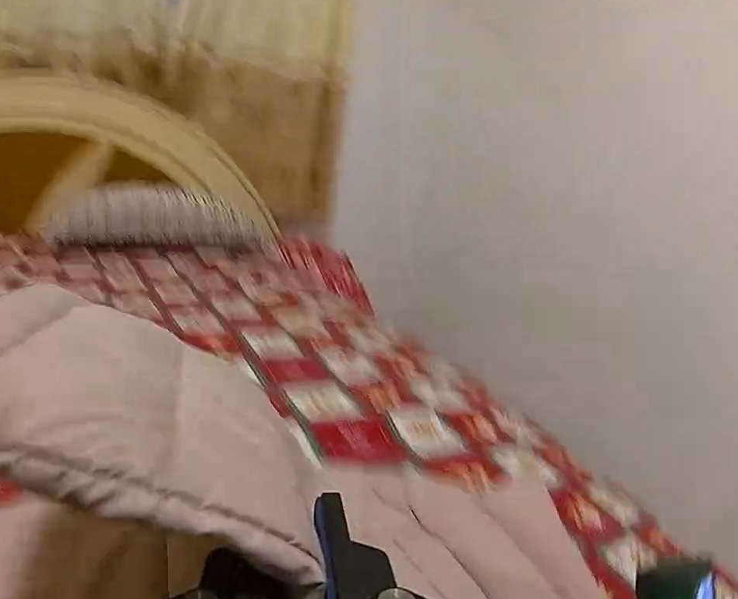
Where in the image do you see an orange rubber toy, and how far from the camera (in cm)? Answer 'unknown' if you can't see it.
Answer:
unknown
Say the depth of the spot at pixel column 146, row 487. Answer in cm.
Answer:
6.7 centimeters.
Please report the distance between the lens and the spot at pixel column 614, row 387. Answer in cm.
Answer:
122.7 centimeters.
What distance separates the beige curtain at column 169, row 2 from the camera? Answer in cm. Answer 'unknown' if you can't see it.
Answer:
124.7 centimeters.
